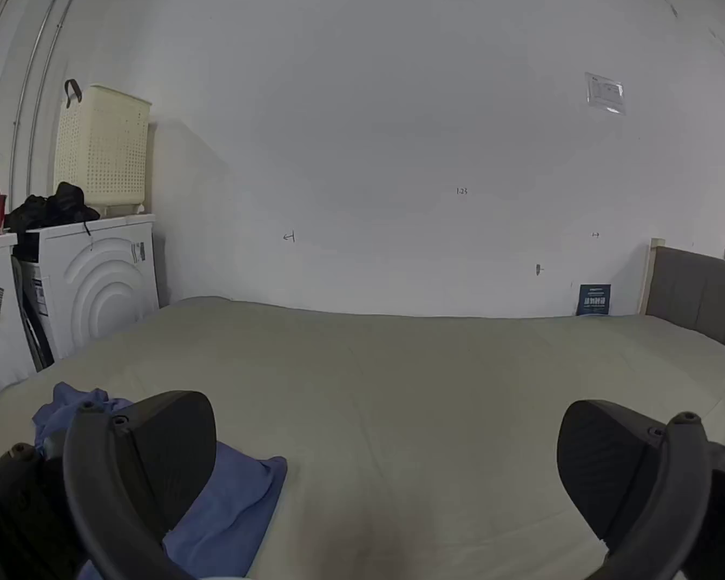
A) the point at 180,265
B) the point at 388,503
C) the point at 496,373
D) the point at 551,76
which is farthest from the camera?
the point at 180,265

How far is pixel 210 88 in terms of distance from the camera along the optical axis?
1.025 meters

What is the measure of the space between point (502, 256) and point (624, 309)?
2.347ft

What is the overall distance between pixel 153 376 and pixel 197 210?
81.2 cm

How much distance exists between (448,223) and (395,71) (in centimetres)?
61.8

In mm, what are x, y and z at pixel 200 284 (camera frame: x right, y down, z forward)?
(-719, -11, 1259)

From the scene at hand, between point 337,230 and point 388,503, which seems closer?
point 388,503

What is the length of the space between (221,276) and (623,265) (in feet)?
5.837

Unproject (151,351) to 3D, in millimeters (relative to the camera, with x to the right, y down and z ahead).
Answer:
(-585, 183, 723)

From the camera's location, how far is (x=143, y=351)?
0.709 metres

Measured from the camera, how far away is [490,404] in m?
0.572

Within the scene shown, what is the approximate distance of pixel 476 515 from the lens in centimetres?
32.6

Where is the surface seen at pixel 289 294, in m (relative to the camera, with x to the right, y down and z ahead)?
(-0.295, 0.022, 1.219)

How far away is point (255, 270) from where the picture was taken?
1.212 metres

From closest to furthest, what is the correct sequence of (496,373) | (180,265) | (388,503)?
(388,503) → (496,373) → (180,265)

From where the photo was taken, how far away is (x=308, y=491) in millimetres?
380

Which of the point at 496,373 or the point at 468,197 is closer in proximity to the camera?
the point at 496,373

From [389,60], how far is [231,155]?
726 mm

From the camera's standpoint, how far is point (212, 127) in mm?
1073

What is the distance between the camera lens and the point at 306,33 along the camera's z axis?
0.928 metres

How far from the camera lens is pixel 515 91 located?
36.00 inches

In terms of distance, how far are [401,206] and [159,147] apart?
3.725 feet
